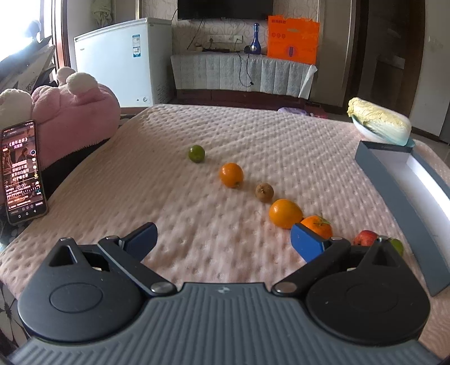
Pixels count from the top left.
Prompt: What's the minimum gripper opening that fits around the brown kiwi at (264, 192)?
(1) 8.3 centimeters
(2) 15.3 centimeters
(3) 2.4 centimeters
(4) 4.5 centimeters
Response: 3

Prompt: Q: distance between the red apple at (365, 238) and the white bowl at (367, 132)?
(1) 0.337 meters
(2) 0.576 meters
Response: 1

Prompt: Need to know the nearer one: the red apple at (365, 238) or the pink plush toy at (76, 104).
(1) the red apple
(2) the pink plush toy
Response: 1

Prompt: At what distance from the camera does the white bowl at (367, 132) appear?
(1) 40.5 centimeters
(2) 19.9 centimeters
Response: 1

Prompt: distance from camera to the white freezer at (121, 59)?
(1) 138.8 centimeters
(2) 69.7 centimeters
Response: 1

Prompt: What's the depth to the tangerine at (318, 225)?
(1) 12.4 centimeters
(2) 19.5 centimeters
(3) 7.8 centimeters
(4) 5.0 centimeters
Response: 2

